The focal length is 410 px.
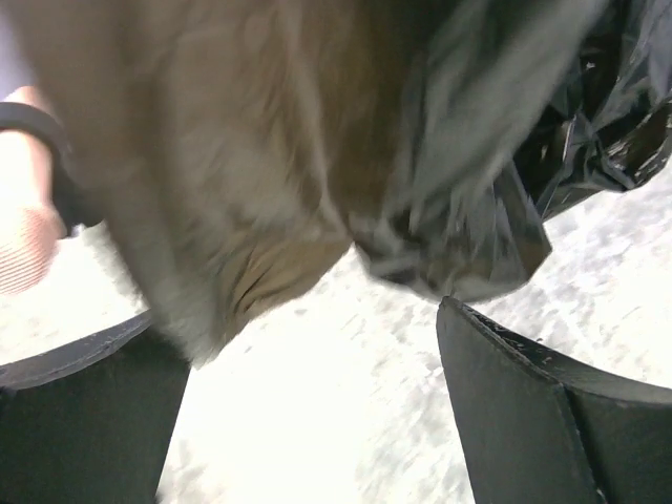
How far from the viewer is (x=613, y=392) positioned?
66 mm

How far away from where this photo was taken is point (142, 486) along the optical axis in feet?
0.344

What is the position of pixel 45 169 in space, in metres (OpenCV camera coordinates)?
(-0.194, -0.057, 0.272)

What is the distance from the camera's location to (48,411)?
70 millimetres

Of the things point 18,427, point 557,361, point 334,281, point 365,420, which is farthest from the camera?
point 334,281

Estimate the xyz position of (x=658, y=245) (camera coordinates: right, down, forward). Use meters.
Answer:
(0.338, -0.010, 0.424)

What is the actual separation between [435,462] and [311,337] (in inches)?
6.61

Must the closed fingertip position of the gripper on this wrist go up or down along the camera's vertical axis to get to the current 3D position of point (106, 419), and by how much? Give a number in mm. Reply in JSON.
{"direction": "down", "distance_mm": 18}

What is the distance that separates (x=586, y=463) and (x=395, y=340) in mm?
367

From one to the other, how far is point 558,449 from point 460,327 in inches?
2.12

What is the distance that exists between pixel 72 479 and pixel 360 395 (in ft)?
1.145

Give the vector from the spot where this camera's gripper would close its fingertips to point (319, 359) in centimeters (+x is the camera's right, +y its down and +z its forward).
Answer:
(-1.0, 9.1, 27.7)

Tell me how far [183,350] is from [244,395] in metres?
0.320

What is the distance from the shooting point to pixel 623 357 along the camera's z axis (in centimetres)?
38.4

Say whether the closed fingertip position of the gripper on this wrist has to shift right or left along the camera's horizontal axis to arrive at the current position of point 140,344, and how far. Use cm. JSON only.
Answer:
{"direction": "left", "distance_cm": 4.3}

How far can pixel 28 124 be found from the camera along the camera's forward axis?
0.284 metres

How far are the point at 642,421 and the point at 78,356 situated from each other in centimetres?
9.9

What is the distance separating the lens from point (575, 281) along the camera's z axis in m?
0.421

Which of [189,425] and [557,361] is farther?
[189,425]

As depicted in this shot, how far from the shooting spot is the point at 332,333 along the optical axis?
436mm

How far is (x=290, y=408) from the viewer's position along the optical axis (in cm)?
40.9

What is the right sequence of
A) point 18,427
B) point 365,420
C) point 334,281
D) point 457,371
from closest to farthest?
point 18,427 < point 457,371 < point 365,420 < point 334,281

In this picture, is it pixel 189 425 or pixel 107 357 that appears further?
pixel 189 425

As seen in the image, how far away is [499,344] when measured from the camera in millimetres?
96

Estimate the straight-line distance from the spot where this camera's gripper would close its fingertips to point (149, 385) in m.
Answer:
0.062

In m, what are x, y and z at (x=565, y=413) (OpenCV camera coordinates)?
(0.037, 0.026, 0.066)

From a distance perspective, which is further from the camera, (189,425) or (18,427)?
(189,425)
